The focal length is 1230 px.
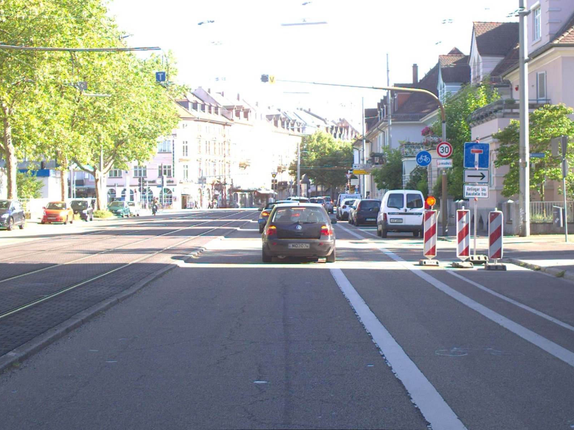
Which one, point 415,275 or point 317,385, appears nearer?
point 317,385

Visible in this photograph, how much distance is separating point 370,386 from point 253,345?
113 inches

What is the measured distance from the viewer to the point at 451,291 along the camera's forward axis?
20534 millimetres

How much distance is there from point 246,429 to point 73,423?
1.20m

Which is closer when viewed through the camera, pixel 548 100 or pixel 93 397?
pixel 93 397

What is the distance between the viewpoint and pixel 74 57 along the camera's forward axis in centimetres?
4917

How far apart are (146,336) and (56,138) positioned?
59.4 m

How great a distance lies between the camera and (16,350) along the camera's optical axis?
11.5m

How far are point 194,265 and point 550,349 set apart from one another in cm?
1520

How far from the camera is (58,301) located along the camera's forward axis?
55.6 ft

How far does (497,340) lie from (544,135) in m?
31.7

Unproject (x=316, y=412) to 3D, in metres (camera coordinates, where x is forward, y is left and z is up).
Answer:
(8.68, -0.21, -1.39)

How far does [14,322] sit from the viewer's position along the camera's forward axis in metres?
13.9

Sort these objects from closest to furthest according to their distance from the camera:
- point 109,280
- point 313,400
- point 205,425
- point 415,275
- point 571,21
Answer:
point 205,425, point 313,400, point 109,280, point 415,275, point 571,21

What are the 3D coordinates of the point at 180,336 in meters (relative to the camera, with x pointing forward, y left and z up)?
(13.52, 1.17, -1.33)

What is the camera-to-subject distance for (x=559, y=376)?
10.7m

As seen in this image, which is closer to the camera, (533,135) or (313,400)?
(313,400)

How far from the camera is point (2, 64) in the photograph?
4999cm

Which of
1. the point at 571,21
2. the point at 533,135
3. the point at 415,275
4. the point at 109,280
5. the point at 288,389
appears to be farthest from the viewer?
the point at 571,21

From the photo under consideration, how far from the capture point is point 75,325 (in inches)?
544

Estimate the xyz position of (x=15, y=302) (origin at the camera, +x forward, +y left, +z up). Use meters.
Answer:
(16.76, 3.69, -1.18)

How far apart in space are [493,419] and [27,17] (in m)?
43.2

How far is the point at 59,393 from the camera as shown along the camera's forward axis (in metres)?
9.54
